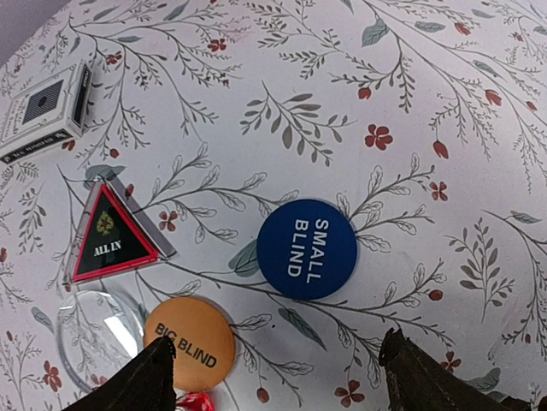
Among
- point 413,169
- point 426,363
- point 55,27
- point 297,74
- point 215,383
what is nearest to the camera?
point 426,363

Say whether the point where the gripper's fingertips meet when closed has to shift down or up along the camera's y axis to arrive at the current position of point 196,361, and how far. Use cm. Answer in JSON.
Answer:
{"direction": "down", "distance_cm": 2.4}

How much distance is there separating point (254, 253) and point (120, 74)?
0.167m

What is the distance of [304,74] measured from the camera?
0.170 m

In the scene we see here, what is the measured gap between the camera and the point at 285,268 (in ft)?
0.441

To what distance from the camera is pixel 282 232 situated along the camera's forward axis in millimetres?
139

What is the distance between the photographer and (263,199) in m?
0.148

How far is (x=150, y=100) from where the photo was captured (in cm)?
17.4

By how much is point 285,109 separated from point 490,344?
7.00 inches

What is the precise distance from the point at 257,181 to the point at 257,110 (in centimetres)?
4.4

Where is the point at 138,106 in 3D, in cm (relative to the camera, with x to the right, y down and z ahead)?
(-9.1, -6.5, 17.3)

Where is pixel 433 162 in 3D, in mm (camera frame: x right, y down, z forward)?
(90, -23, 147)

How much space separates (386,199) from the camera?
0.143m

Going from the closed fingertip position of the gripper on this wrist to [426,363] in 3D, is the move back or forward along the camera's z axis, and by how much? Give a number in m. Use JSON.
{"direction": "back", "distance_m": 0.027}

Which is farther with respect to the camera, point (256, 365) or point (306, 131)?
point (306, 131)

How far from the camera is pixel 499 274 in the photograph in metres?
0.126

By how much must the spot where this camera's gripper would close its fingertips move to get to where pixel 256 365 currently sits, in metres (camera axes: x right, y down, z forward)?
(-0.010, 0.024, 0.031)

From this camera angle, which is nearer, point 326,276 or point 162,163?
point 326,276

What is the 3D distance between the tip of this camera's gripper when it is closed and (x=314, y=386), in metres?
0.047

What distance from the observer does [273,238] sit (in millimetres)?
139

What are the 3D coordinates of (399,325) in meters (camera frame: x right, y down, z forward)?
(0.061, 0.059, 0.125)

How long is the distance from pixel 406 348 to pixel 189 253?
0.109 m

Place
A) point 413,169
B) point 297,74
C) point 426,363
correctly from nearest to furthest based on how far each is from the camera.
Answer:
point 426,363
point 413,169
point 297,74

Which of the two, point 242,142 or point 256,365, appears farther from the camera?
point 242,142

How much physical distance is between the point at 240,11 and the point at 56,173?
183 mm

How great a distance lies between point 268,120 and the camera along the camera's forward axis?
0.161 metres

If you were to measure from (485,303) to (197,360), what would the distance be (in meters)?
0.153
